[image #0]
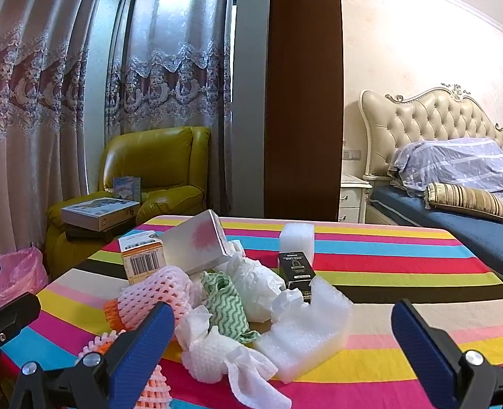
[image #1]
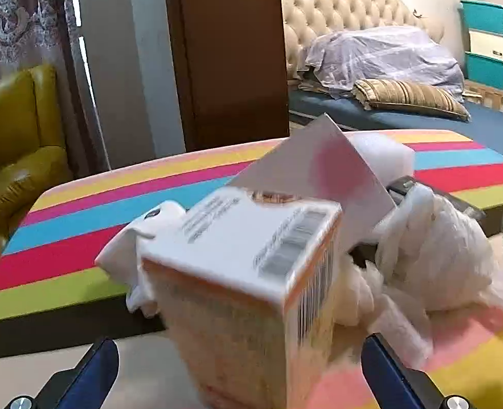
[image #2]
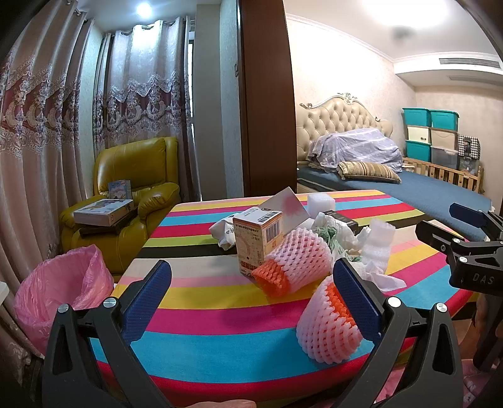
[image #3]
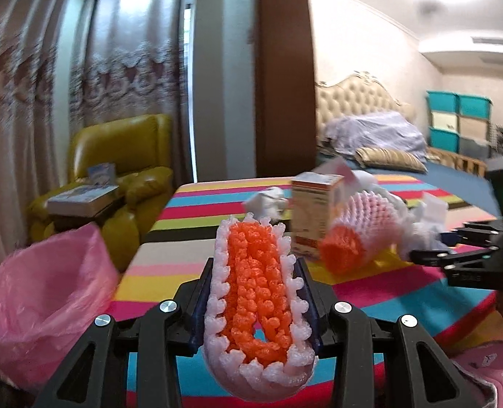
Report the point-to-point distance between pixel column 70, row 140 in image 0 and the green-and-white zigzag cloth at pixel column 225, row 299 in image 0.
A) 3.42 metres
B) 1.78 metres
B)

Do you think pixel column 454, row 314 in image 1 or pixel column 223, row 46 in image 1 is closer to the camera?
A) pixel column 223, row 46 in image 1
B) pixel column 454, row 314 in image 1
B)

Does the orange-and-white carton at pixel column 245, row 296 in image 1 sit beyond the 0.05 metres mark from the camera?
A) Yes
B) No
A)

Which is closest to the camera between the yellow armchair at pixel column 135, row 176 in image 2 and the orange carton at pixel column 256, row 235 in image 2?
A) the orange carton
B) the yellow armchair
A)

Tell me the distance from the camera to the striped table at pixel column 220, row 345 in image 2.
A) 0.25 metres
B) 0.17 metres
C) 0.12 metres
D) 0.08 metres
B)

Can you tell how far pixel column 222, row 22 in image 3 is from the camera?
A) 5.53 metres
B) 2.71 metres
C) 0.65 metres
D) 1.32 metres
D)

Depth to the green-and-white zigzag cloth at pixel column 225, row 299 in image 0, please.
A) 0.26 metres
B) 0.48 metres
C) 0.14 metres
A)

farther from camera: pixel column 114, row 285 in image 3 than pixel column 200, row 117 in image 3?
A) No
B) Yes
A)

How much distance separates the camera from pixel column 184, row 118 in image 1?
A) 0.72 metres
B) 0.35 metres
A)

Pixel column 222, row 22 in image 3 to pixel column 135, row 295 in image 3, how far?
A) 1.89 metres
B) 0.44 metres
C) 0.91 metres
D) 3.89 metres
A)

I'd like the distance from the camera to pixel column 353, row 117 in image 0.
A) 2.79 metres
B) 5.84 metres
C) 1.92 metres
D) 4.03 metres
C)

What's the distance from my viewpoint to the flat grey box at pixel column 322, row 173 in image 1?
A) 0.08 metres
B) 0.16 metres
B)

